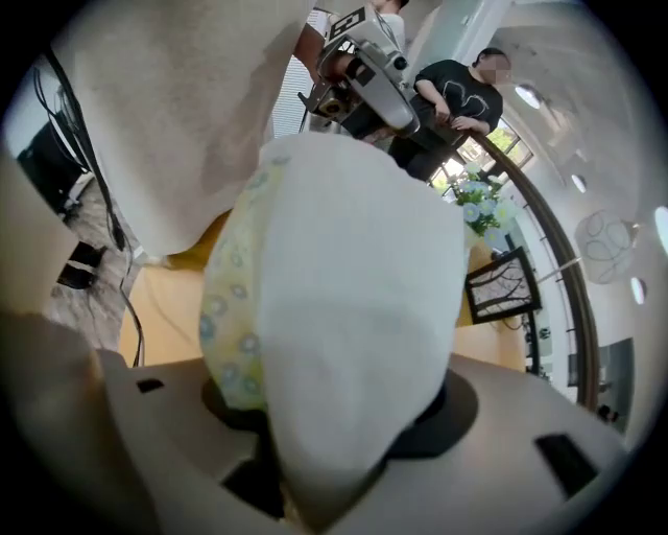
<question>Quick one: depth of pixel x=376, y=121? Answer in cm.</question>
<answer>18cm</answer>
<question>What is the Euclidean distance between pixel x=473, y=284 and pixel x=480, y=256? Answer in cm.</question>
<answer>16cm</answer>
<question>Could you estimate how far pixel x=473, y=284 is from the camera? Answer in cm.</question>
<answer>31cm</answer>
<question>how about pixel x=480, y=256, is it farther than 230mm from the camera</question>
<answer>Yes</answer>
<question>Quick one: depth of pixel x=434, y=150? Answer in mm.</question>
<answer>765mm</answer>
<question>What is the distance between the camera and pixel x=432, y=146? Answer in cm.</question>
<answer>75cm</answer>
